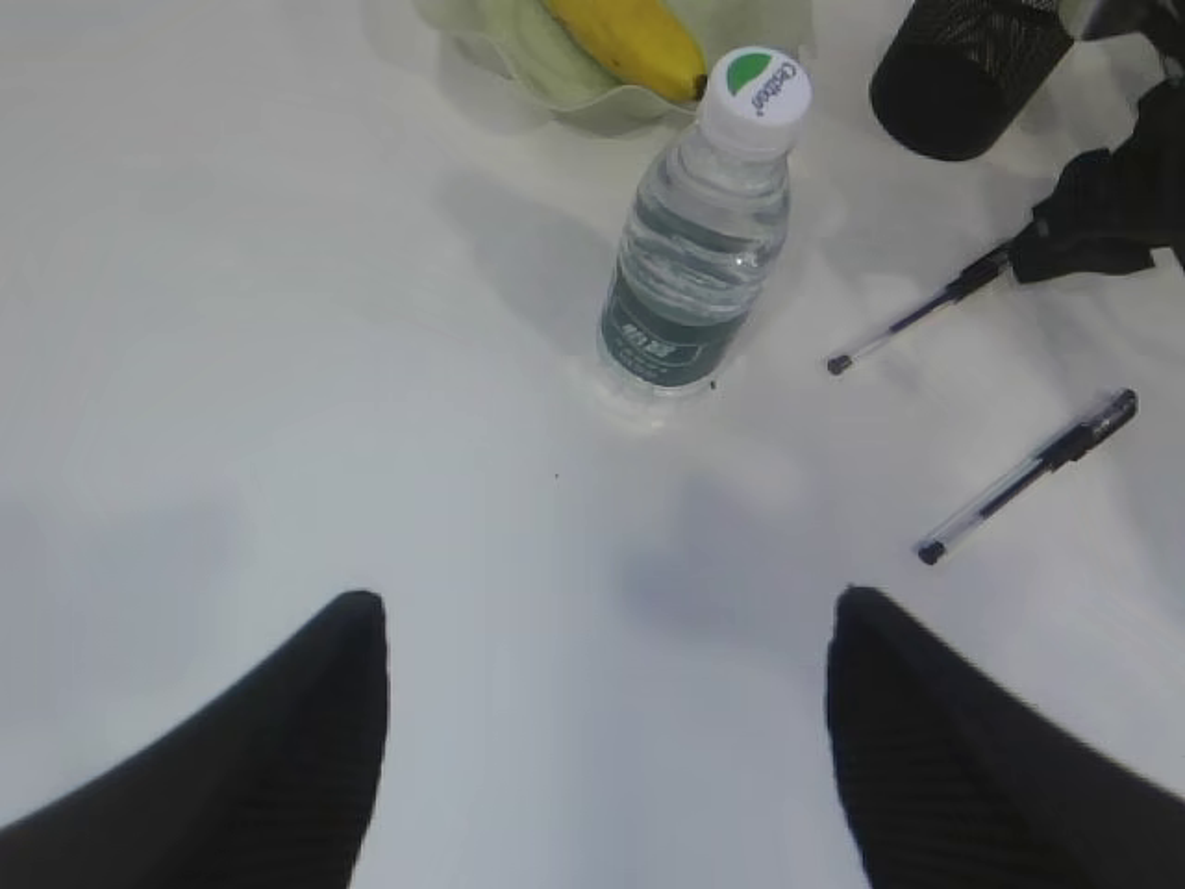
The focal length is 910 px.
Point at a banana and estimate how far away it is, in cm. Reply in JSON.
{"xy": [636, 37], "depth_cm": 44.9}
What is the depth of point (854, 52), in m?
0.533
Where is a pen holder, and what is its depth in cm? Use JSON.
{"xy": [965, 63], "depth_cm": 45.8}
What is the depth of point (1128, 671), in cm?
40.8
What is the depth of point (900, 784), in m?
0.096
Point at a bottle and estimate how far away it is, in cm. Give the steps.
Pixel: (706, 230)
Opposite edges: (638, 189), (777, 259)
Size in pixels = √((777 − 638)² + (259 − 189)²) = 156 px
True size ≈ 5.7 cm
Distance from the camera = focal length × true size ÷ size in pixels = 910 × 5.7 ÷ 156 = 33.2 cm
